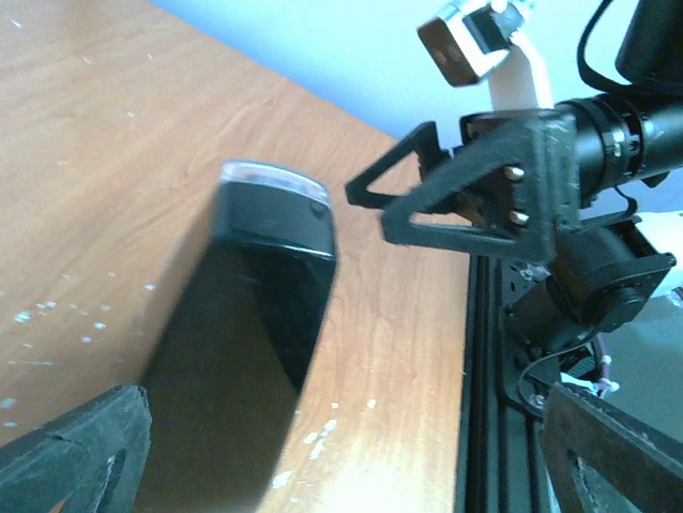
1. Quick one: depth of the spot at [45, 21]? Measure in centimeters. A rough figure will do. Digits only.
47
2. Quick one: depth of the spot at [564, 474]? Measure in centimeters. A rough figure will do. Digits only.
8
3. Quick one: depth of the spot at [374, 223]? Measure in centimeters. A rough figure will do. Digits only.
48
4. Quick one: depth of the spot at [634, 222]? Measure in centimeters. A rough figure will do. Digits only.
36
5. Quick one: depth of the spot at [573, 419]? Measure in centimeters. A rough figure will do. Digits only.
8
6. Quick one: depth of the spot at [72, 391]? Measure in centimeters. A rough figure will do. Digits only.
25
